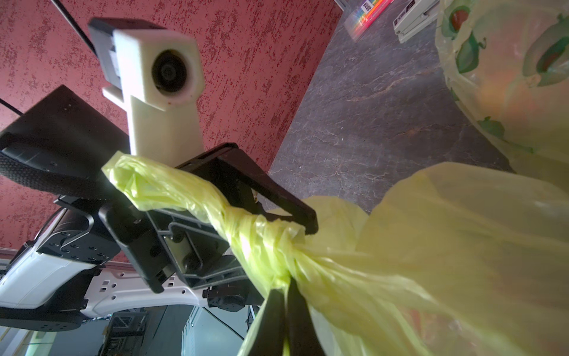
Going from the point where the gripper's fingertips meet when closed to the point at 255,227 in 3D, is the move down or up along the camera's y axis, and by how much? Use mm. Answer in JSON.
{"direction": "up", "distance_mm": 27}

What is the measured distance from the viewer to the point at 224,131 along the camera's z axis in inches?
24.61

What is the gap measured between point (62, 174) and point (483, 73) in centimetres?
36.7

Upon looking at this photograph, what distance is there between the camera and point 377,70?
417 mm

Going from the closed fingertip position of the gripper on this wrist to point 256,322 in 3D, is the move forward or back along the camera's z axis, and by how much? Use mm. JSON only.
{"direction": "back", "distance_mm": 18}

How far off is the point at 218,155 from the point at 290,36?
0.612m

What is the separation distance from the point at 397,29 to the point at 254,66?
380mm

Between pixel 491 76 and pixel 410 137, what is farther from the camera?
pixel 410 137

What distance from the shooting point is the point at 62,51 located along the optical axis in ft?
1.429

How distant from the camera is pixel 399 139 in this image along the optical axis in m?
0.331

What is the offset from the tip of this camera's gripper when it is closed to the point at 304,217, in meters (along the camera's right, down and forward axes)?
(0.013, -0.027, 0.022)

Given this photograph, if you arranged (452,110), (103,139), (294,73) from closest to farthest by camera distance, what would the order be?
(103,139) → (452,110) → (294,73)

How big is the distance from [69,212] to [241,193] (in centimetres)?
18.2

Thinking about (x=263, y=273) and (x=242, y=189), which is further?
(x=242, y=189)

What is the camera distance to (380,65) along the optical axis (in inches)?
16.47

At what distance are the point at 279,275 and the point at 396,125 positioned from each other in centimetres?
34.5

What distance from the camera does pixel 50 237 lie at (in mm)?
187

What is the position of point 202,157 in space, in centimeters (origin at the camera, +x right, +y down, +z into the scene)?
(-5.8, -1.2, 14.7)

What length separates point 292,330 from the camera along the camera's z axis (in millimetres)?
66

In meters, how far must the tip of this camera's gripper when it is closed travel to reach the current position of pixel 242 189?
0.072

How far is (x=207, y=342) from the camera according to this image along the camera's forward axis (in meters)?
0.637

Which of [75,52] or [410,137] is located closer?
[410,137]

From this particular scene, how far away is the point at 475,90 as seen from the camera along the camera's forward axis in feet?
0.666

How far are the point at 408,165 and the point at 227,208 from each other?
0.997ft

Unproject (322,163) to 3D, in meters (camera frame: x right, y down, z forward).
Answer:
(0.098, -0.023, 0.465)

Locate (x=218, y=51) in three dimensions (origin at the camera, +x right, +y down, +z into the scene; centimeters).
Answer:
(-17.2, -31.6, 55.3)

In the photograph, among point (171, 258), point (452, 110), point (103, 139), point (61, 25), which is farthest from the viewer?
point (61, 25)
